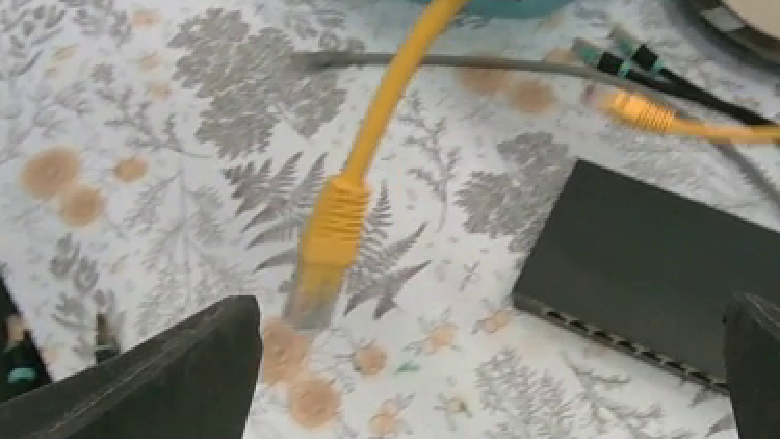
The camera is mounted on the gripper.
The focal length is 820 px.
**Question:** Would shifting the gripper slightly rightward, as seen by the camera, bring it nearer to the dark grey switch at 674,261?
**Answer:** yes

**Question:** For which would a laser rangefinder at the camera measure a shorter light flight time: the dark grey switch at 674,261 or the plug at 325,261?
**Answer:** the plug

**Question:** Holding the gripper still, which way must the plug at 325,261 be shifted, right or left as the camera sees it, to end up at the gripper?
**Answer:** right

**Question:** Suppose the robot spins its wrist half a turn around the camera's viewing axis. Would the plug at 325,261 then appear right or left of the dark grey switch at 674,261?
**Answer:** right

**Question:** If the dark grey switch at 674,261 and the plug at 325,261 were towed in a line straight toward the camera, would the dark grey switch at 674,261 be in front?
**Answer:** no

